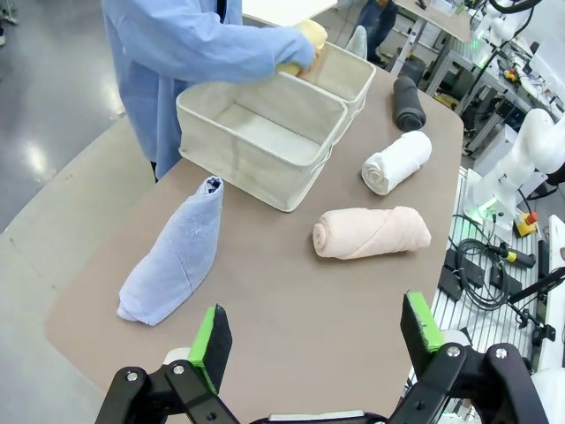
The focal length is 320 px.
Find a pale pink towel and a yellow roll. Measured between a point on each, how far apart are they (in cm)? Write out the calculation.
Pale pink towel: at (354, 233), depth: about 54.5 cm
Yellow roll: at (311, 28), depth: about 66.1 cm
Difference across the image: about 47.3 cm
Depth difference = 66.1 - 54.5 = 11.6 cm
Total distance = sqrt(difference across the image^2 + depth difference^2) = sqrt(47.3^2 + 11.6^2) = 48.7 cm
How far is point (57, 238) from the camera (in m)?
1.31
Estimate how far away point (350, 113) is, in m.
0.67
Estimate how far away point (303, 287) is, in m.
0.55
